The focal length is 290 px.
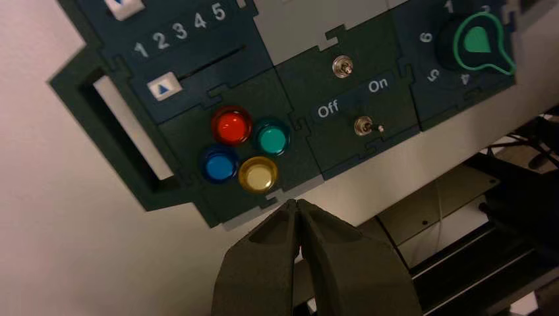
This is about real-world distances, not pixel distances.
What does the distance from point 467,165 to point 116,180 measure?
61.6 cm

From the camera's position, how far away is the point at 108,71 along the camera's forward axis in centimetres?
19.8

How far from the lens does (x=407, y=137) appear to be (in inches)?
10.17

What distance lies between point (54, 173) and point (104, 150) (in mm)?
127

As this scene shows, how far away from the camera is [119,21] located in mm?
189

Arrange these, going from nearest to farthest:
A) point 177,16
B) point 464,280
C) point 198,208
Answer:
point 177,16, point 198,208, point 464,280

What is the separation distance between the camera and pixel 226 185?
0.243 metres

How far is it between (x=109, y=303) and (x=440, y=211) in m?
0.537

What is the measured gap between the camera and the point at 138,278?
35.2cm

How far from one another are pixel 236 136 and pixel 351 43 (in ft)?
0.379

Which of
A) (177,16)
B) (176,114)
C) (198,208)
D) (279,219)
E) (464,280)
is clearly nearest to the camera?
(279,219)

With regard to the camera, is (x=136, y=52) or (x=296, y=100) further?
(x=296, y=100)

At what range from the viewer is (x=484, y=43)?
218 mm

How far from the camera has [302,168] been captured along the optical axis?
0.820 ft

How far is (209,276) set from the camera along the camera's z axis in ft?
1.214

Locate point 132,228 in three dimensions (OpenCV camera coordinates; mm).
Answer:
(-168, 78, 326)

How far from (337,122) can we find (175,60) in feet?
0.443

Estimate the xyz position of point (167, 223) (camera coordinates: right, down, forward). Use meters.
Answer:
(-0.130, 0.074, 0.332)

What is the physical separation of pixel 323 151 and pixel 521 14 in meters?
0.201

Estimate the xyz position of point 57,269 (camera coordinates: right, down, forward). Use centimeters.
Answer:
(-25.6, 12.6, 32.6)

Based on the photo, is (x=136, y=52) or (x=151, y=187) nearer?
(x=136, y=52)

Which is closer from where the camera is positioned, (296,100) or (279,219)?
(279,219)

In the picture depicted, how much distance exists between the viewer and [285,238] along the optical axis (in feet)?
0.309
